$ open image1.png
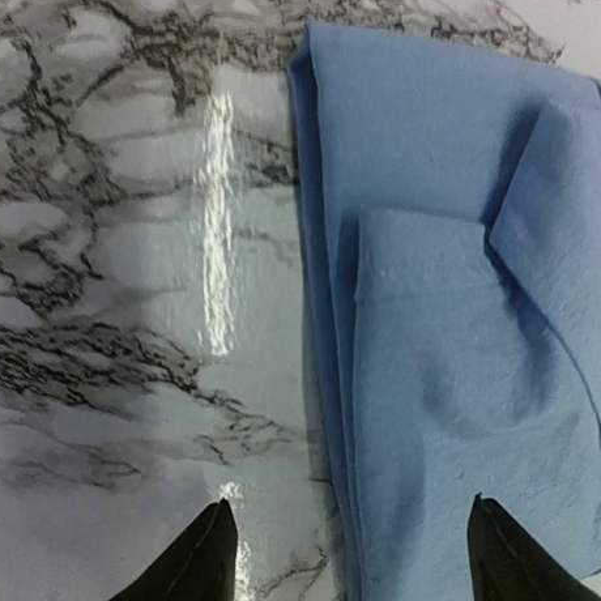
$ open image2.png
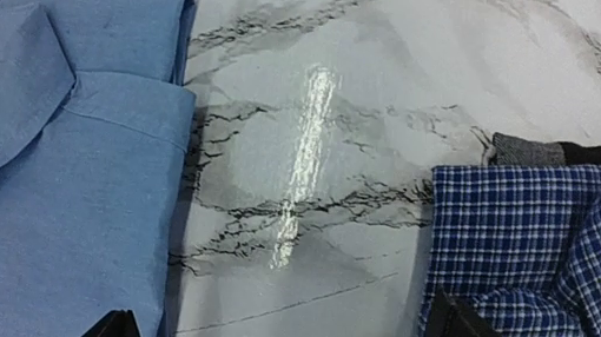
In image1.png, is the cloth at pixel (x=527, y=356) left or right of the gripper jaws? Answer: right
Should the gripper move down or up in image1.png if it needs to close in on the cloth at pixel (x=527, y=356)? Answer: up
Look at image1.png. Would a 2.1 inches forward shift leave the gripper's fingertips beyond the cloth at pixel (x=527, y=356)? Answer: yep
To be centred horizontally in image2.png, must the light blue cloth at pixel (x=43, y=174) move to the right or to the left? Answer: right
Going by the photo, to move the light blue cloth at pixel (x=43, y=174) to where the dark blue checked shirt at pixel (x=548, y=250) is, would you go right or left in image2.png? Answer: right
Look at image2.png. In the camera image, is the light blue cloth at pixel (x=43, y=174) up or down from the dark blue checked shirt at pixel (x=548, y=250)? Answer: up
